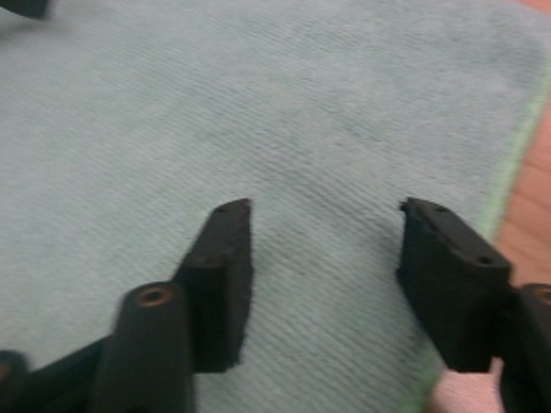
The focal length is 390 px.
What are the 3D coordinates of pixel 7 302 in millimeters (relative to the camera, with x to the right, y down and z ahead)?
(-66, 24, 98)

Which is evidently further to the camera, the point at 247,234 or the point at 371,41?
the point at 371,41

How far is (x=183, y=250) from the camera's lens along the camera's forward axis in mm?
100

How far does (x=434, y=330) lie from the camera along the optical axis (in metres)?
0.077

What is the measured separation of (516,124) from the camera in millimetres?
133

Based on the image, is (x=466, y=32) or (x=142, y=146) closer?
(x=142, y=146)

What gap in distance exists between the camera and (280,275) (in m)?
0.096

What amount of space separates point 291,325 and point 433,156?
0.067 metres

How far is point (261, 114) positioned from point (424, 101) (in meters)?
0.058

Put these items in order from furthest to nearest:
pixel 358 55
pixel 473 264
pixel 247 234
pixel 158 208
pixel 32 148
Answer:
pixel 358 55 > pixel 32 148 > pixel 158 208 > pixel 247 234 > pixel 473 264

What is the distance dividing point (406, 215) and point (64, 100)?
131 millimetres

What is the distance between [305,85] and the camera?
143 millimetres

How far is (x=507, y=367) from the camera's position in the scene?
2.53 inches

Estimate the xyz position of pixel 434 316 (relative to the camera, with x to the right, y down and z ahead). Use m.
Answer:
(0.033, 0.022, 0.077)

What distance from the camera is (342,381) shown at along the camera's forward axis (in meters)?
0.082

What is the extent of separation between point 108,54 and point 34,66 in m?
0.030

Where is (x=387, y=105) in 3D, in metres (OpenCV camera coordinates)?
(0.039, -0.035, 0.133)

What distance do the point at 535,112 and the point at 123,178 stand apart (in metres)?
0.145

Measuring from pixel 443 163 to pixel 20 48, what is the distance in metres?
0.179

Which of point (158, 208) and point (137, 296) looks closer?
point (137, 296)

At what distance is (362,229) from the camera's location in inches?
3.91

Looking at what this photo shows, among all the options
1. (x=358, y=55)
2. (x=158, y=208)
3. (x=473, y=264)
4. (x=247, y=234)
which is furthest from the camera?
(x=358, y=55)

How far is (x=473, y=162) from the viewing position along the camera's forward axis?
122mm
